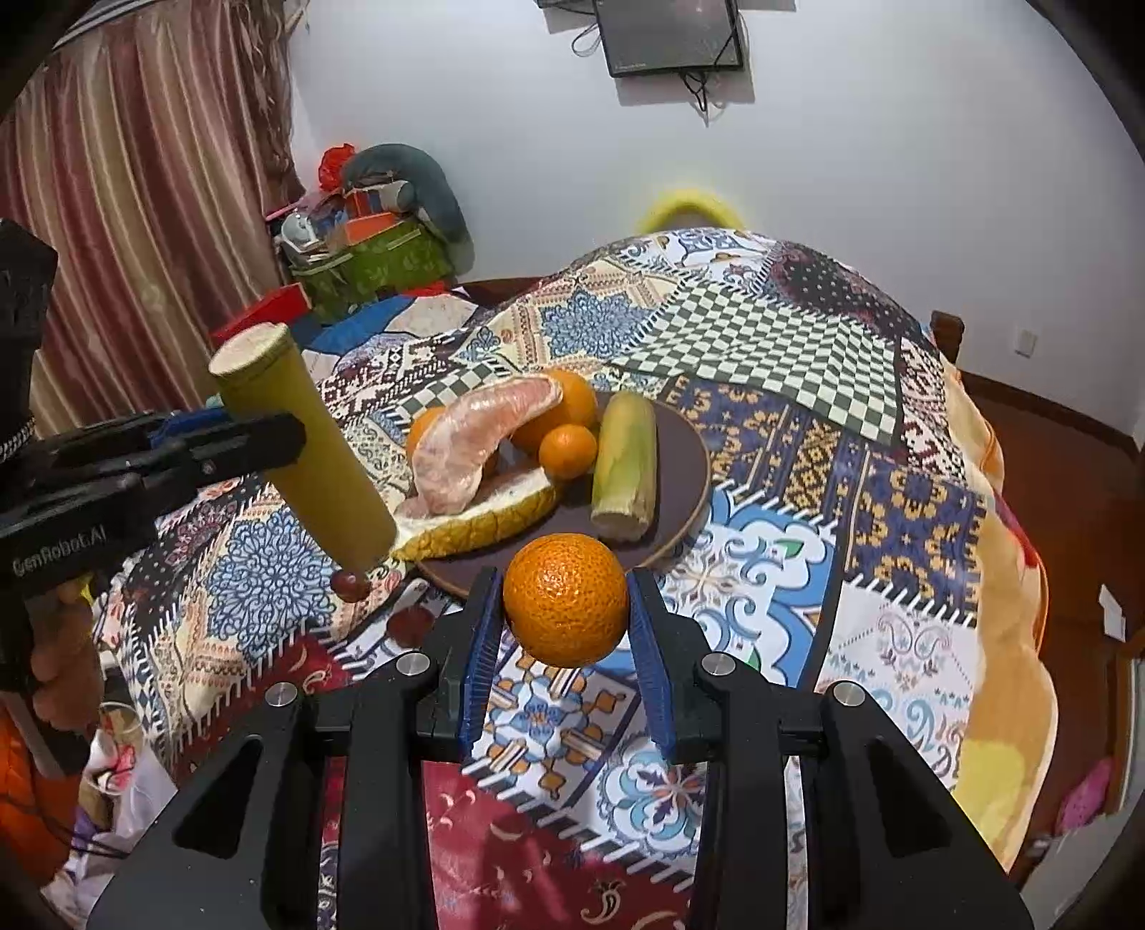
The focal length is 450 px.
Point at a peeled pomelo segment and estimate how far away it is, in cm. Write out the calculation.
Position in the image: (480, 437)
Opposite edges: (416, 501), (528, 375)
Size in the image = √((528 - 416)² + (501 - 375)²) = 169 px
Physical size ≈ 10.0 cm
Distance from the camera = focal length · physical size / size in the image = 450 · 10.0 / 169 = 26.6 cm
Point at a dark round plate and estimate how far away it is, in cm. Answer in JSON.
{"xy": [688, 444], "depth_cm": 26.7}
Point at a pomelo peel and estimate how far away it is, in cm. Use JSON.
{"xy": [487, 526], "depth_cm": 24.2}
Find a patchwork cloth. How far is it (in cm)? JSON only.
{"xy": [824, 458], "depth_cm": 25.3}
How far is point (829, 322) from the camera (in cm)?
40.1
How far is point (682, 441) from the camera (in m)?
0.272
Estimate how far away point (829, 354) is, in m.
0.346
